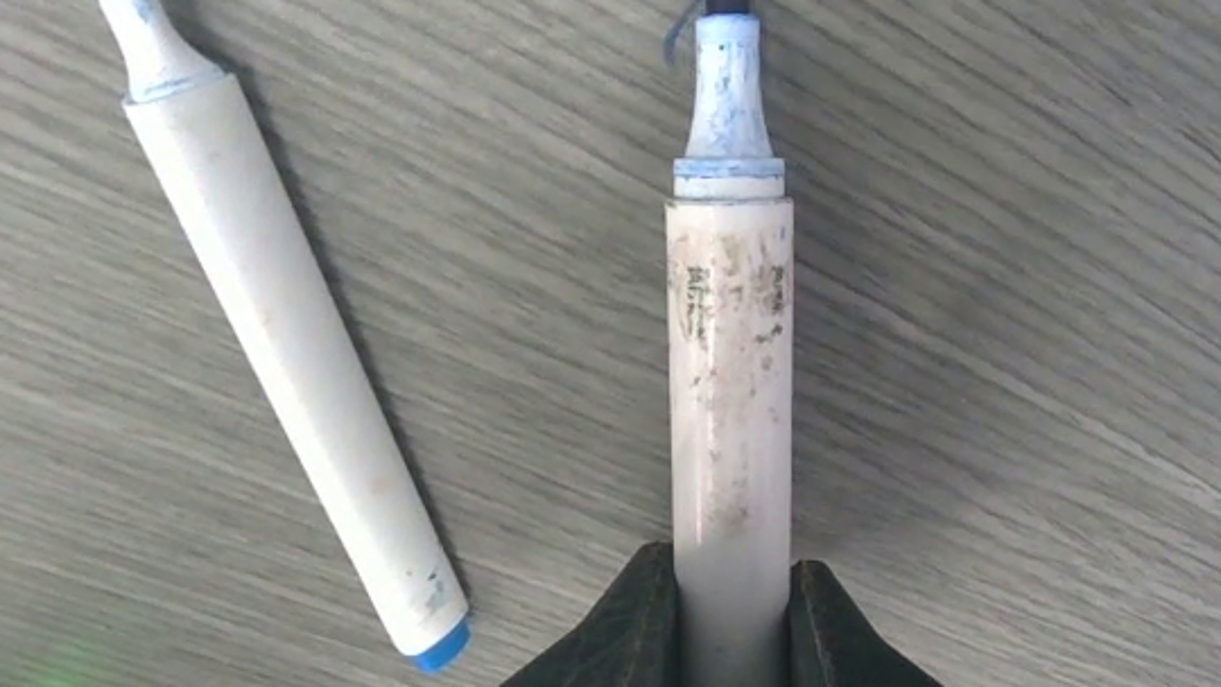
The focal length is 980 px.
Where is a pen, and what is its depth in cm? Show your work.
Position in the image: (188, 111)
Edge pixels: (223, 304), (312, 260)
Apparent size = √((312 - 223)² + (304 - 260)²) = 99 px
True size ≈ 1.2 cm
Distance from the camera = focal length · true size / apparent size = 980 · 1.2 / 99 = 11.9 cm
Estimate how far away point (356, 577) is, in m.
0.163
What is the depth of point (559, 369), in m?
0.138
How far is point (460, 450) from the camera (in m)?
0.147
